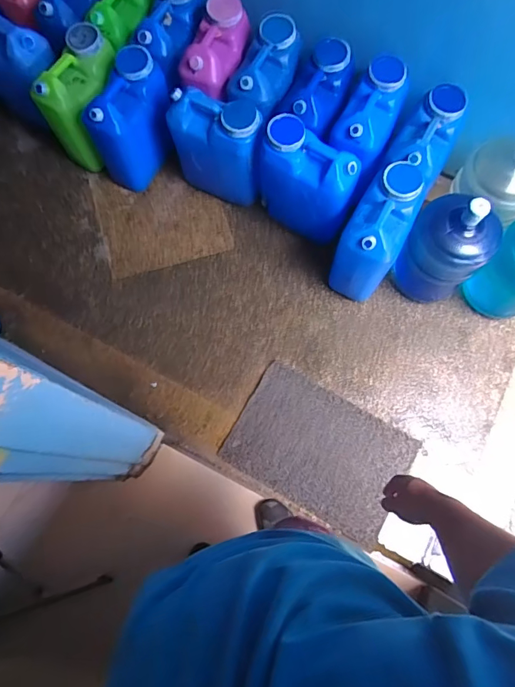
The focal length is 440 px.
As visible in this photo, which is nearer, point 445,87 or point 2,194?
point 445,87

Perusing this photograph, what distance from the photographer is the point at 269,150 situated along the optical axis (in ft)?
4.725

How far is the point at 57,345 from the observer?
1.624 meters

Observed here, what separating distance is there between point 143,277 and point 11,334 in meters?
0.522

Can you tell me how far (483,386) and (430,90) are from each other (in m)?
0.996

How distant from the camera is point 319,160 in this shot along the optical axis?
1387 millimetres

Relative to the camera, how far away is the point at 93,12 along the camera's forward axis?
5.004 feet

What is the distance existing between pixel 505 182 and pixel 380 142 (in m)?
0.408

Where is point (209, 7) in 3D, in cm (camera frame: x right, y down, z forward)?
(-16.5, -115.2, 152.3)

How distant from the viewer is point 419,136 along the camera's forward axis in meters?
1.391

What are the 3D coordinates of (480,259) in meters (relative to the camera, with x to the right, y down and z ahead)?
(0.662, -0.251, 1.320)

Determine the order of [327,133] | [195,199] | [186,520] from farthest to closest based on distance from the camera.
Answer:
1. [195,199]
2. [327,133]
3. [186,520]

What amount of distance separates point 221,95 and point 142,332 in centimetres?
87.6

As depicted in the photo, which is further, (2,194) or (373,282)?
(2,194)

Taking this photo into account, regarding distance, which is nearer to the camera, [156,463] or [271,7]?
[156,463]

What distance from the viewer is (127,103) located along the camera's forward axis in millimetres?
1466

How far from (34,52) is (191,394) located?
130.9 cm

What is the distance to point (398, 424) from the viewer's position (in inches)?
61.16

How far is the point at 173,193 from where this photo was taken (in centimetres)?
178.5

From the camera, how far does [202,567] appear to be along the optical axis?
466mm

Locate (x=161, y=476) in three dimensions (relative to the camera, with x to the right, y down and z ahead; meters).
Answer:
(-0.292, 0.404, 1.346)

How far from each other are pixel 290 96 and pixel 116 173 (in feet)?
2.319

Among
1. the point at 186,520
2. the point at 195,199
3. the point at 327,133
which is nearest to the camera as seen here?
the point at 186,520
